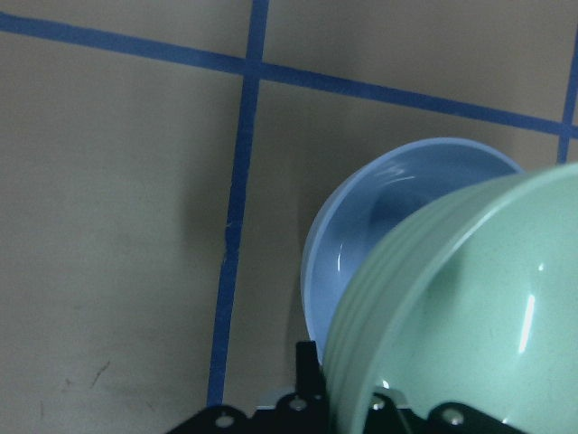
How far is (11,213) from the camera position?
229mm

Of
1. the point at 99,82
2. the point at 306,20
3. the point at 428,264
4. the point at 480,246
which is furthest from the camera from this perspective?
the point at 306,20

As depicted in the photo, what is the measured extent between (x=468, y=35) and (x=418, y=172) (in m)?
0.11

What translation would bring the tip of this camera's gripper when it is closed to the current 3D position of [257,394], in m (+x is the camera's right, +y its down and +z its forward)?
(-0.035, 0.058, 0.116)

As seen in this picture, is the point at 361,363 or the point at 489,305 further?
the point at 489,305

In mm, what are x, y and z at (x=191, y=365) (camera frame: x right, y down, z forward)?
(-63, 92, 263)

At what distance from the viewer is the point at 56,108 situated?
229mm

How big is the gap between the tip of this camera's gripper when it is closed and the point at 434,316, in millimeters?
48

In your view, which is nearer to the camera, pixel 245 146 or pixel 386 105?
pixel 245 146

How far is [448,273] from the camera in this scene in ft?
0.52

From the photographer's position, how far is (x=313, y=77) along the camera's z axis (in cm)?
26.2

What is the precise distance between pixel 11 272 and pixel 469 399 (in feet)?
0.79

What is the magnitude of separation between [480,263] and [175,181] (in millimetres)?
171

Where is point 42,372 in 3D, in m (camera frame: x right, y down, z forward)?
(-0.144, 0.089, 0.241)

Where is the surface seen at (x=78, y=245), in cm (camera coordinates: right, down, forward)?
(-12.2, 1.5, 23.9)

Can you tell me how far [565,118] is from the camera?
0.32 m

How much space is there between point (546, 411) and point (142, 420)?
0.724 ft

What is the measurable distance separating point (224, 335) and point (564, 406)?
0.18 m

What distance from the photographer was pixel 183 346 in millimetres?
260

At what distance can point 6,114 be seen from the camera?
223 millimetres

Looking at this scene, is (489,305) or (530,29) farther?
(530,29)

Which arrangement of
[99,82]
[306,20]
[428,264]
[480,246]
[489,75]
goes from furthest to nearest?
[489,75] > [306,20] > [99,82] > [480,246] > [428,264]

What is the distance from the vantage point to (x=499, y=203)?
0.364ft

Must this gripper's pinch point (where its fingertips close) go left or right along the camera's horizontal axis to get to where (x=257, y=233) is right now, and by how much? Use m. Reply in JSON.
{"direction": "left", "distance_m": 0.034}

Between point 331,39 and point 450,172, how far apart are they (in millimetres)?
110

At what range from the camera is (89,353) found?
247 millimetres

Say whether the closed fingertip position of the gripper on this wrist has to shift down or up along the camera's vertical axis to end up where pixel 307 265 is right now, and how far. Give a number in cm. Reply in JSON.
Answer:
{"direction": "up", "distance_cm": 3.5}
